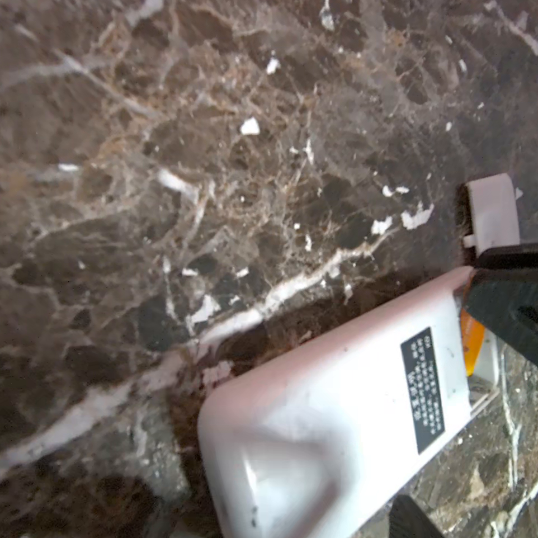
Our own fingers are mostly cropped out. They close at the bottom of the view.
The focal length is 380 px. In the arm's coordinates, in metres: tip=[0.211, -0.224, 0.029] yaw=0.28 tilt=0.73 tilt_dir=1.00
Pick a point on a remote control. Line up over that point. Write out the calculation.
Remote control: at (330, 419)
Spot straight below the gripper: (270, 518)
Error right in the image: about 0.019 m
Error up in the image: about 0.020 m
Image right, in the arm's axes = (cos(yaw), sin(yaw)) = (cos(0.28), sin(0.28)) = (0.961, 0.276)
Image up, in the arm's axes = (-sin(yaw), cos(yaw)) = (-0.276, 0.961)
Move = error right * image right + error up * image up = 0.019 * (0.961, 0.276) + 0.020 * (-0.276, 0.961) = (0.013, 0.024) m
New position = tip + move = (0.211, -0.224) + (0.013, 0.024) = (0.224, -0.200) m
Distance to move = sqrt(0.013^2 + 0.024^2) = 0.027 m
Already lined up (within 0.02 m)? 0.027 >= 0.02, so no
